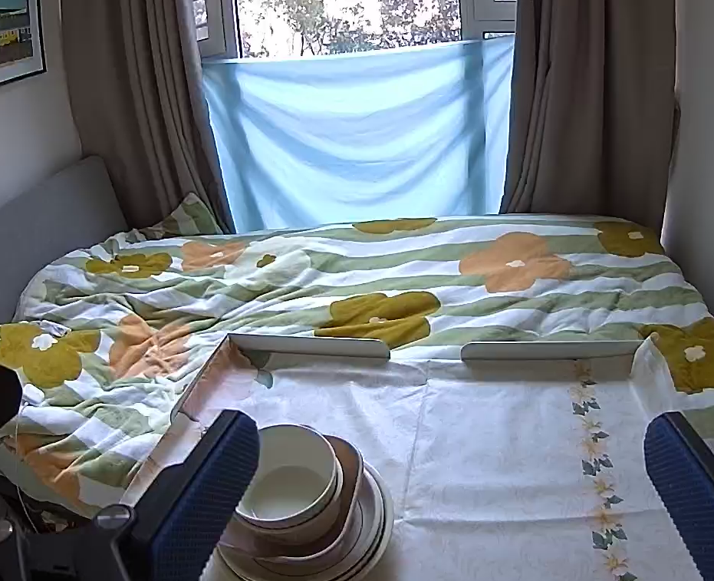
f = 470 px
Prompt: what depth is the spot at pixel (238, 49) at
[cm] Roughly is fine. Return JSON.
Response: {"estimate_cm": 164}

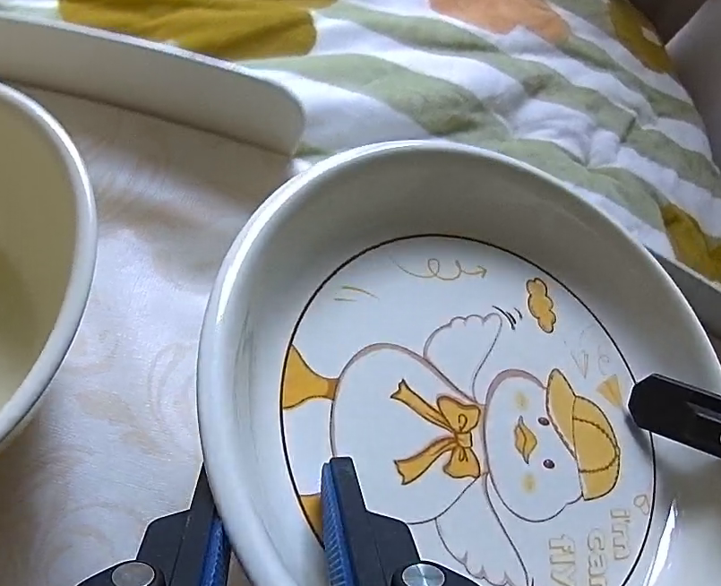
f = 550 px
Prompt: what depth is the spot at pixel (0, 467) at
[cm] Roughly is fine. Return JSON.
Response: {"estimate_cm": 13}

